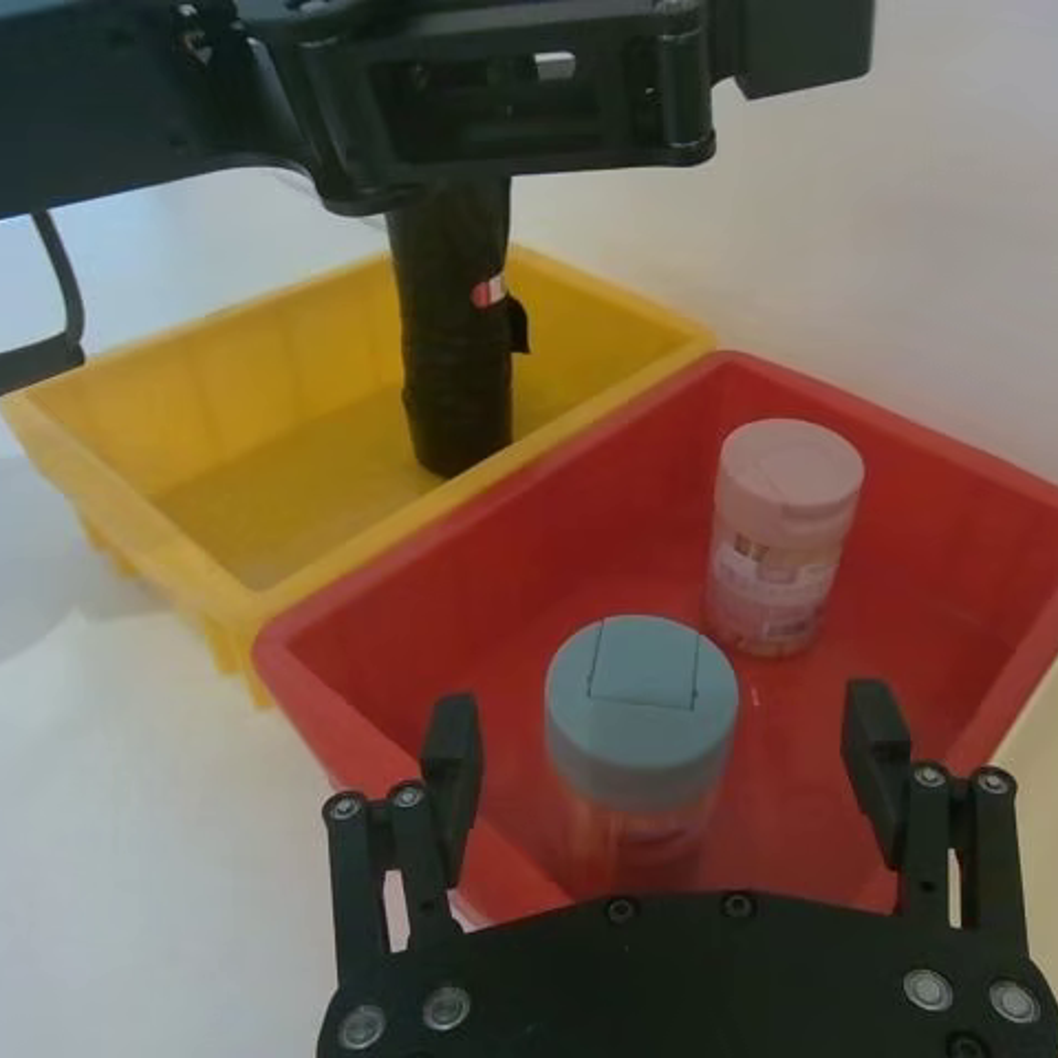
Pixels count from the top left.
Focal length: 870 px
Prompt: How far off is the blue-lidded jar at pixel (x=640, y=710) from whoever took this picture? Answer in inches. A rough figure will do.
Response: That's 8 in.

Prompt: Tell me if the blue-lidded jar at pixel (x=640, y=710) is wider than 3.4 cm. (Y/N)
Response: Y

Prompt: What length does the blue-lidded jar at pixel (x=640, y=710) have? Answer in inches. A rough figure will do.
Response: I'd guess 3 in.

